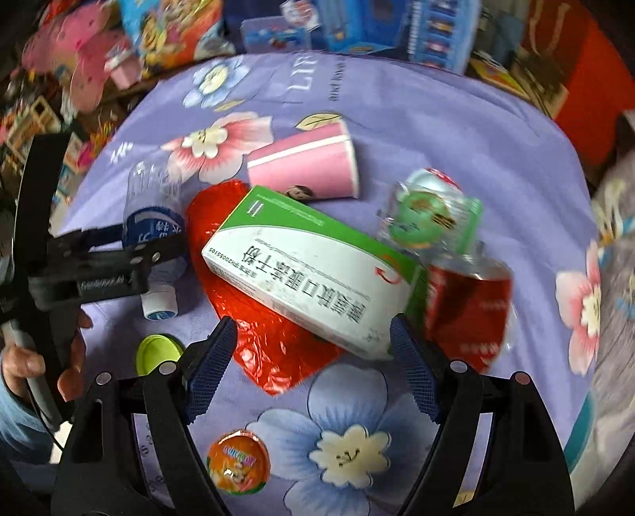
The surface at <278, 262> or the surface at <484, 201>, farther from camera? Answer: surface at <484, 201>
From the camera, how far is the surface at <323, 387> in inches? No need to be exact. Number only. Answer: 6
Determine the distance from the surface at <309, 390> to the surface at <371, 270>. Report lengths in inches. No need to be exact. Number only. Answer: 4
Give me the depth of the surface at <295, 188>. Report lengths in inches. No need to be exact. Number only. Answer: 8
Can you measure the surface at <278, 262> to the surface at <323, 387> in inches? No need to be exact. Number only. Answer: 4
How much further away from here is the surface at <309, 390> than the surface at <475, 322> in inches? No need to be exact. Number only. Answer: 2
